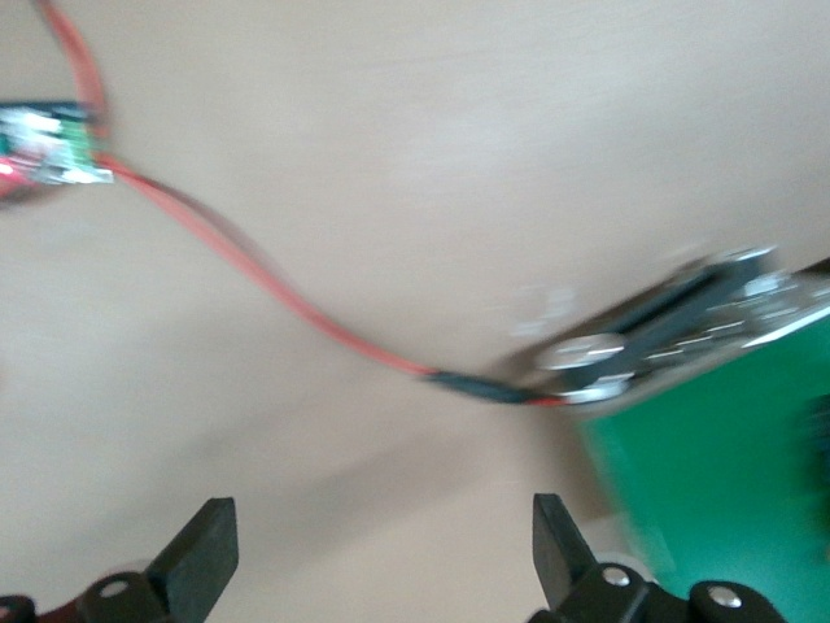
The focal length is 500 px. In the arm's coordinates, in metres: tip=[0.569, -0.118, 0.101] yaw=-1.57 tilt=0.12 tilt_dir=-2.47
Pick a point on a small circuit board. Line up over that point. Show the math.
Small circuit board: at (49, 146)
Going straight down, the gripper lands at: (384, 395)
Error right in the picture ~ -0.148 m
Error up in the picture ~ 0.129 m
Picture right, in the arm's axes = (cos(yaw), sin(yaw)) = (cos(-1.57), sin(-1.57)) = (0.001, -1.000)
Picture up, in the arm's axes = (-sin(yaw), cos(yaw)) = (1.000, 0.001)
Move = error right * picture right + error up * picture up = -0.148 * (0.001, -1.000) + 0.129 * (1.000, 0.001) = (0.129, 0.148) m
New position = tip + move = (0.569, -0.118) + (0.129, 0.148) = (0.698, 0.030) m
Distance to move = sqrt(0.129**2 + 0.148**2) = 0.196 m
Lined up already (within 0.02 m)? 0.196 >= 0.02, so no
